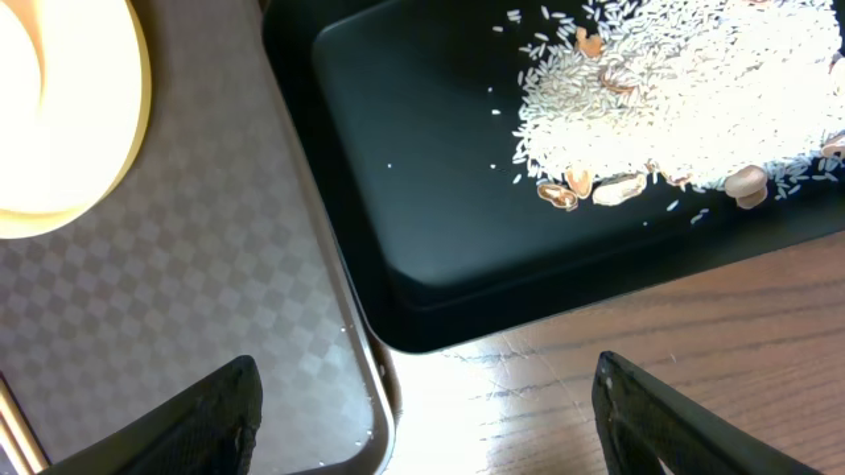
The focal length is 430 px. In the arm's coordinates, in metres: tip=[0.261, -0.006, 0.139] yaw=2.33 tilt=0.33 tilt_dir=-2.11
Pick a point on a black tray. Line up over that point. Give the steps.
Black tray: at (473, 261)
Going straight down, the gripper lands at: (444, 268)
Error right in the image ≈ 0.016 m
Error up in the image ≈ 0.004 m
Image right, in the arm's axes = (cos(yaw), sin(yaw)) = (cos(2.33), sin(2.33)) = (-0.688, 0.725)
Image up, in the arm's axes = (-sin(yaw), cos(yaw)) = (-0.725, -0.688)
Move = error right × image right + error up × image up = 0.016 × (-0.688, 0.725) + 0.004 × (-0.725, -0.688) = (-0.014, 0.009) m
New position = tip + move = (0.261, -0.006) + (-0.014, 0.009) = (0.247, 0.003) m
Distance to move = √((-0.014)² + 0.009²) = 0.017 m
Lined up already (within 0.02 m)? 0.017 < 0.02, so yes
